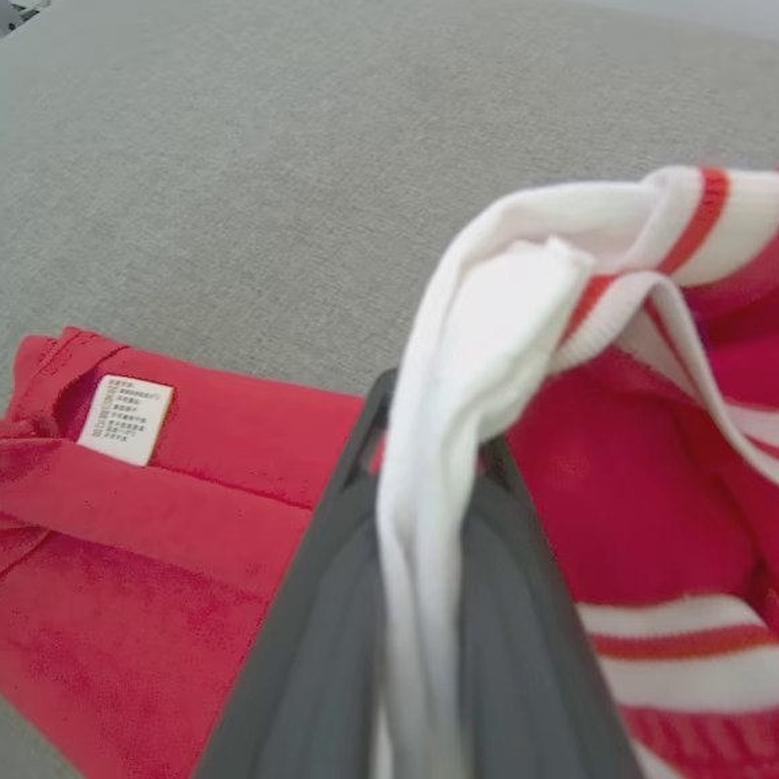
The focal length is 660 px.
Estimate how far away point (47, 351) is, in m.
0.260
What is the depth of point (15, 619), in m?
0.216
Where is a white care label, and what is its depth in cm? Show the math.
Position in the image: (131, 403)
Opposite edges: (112, 456), (138, 381)
Span in the image = sqrt((138 - 112)**2 + (456 - 381)**2) = 79 px
Real span ~ 2.8 cm
Depth = focal length * real span / span in the image = 660 * 2.8 / 79 = 23.4 cm
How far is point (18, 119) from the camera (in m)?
0.416
